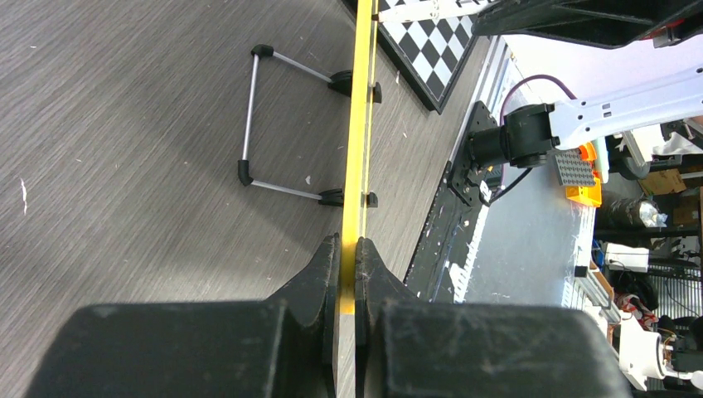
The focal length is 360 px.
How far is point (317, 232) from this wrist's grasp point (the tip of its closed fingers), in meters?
0.259

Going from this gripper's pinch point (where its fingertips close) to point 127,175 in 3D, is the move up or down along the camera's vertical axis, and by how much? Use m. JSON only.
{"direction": "up", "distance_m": 0.039}

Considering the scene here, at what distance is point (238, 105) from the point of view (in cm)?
36.2

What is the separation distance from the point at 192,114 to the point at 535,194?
2.284 feet

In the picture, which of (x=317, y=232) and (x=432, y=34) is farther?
(x=432, y=34)

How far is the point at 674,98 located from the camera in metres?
0.398

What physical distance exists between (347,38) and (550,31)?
334 mm

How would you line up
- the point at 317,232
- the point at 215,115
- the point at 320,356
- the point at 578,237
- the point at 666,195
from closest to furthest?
the point at 320,356 → the point at 215,115 → the point at 317,232 → the point at 578,237 → the point at 666,195

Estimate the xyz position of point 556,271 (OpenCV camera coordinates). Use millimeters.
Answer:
(458, 156, 793)

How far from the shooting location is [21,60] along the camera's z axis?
0.850 ft

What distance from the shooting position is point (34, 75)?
0.263m

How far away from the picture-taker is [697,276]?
8.512ft

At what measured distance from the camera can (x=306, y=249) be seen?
0.393m

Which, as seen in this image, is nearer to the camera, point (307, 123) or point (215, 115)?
point (215, 115)

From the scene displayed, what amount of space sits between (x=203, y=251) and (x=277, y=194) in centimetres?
9.4

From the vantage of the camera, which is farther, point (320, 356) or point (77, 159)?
point (77, 159)

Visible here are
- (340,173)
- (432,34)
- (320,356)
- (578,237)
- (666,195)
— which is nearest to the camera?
(320,356)

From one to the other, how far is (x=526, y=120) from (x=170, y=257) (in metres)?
0.484

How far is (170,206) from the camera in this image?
31.1cm

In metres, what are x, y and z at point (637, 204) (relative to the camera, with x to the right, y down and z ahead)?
(2.231, 0.024, 2.756)

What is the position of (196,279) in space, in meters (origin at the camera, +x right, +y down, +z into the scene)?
(-0.138, 0.069, 0.318)

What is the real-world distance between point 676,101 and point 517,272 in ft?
1.236

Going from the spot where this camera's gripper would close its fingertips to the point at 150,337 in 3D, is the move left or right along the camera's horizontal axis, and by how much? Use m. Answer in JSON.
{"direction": "left", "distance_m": 0.016}

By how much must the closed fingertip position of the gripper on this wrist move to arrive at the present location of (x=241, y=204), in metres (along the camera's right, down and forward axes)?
(-0.105, -0.015, 0.203)

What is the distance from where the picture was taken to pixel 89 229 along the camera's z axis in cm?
27.3

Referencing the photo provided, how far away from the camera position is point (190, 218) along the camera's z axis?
0.321m

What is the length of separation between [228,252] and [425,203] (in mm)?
301
